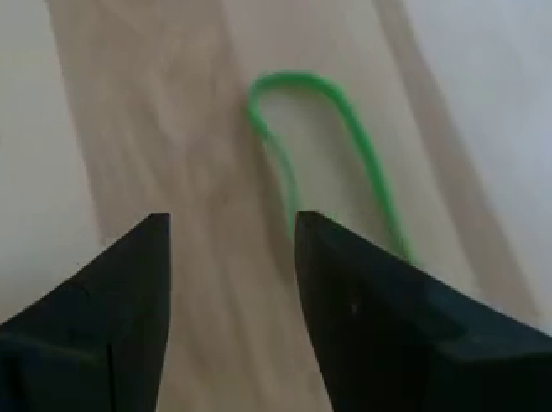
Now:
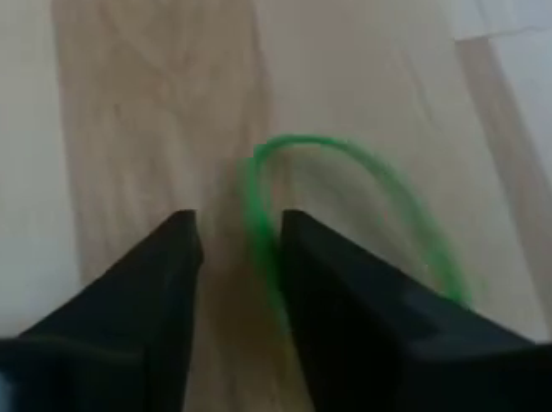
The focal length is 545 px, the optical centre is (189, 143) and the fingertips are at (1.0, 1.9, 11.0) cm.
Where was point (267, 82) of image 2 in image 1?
[229, 41]
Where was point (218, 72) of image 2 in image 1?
[189, 34]
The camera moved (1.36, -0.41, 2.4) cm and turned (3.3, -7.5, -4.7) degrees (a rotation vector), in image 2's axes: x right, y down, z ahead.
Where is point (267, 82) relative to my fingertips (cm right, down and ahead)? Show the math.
Match in image 1: (229, 41)
Lens distortion: small
With the camera's turn undone = (229, 41) rotated by (-3.3, 7.5, 4.7) degrees = (308, 78)
Parallax in x = 308 − 267 = 41 px
Pixels from centre = 308 − 189 = 119 px
Depth = (focal length × move right − pixels from centre × move ahead) / parallax = (545 × 1.36 − 119 × 2.4) / 41 = (741.2 − 285.6) / 41 = 455.6 / 41 = 11.1 cm
Right of the camera = (x − centre x) × depth / focal length = (267 − 189) × 11.1 / 545 = 1.6 cm
Down from the camera = (y − centre y) × depth / focal length = (82 − 143) × 11.1 / 545 = -1.2 cm
From the fingertips = (right, down, depth) − fingertips = (1.6, -1.2, 11.1) − (1.0, 1.9, 11.0) = (0.6, -3.1, 0.1) cm
Would the fingertips close on that exact spot? no
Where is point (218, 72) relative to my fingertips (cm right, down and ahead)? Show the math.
Match in image 1: (189, 34)
Lens distortion: small
With the camera's turn undone = (189, 34) rotated by (-3.3, 7.5, 4.7) degrees = (268, 69)
Parallax in x = 268 − 218 = 50 px
Pixels from centre = 268 − 189 = 79 px
Depth = (focal length × move right − pixels from centre × move ahead) / parallax = (545 × 1.36 − 79 × 2.4) / 50 = (741.2 − 189.6) / 50 = 551.6 / 50 = 11.0 cm
Right of the camera = (x − centre x) × depth / focal length = (218 − 189) × 11.0 / 545 = 0.6 cm
Down from the camera = (y − centre y) × depth / focal length = (72 − 143) × 11.0 / 545 = -1.4 cm
From the fingertips = (right, down, depth) − fingertips = (0.6, -1.4, 11.0) − (1.0, 1.9, 11.0) = (-0.4, -3.3, 0.0) cm
Would the fingertips close on that exact spot? no
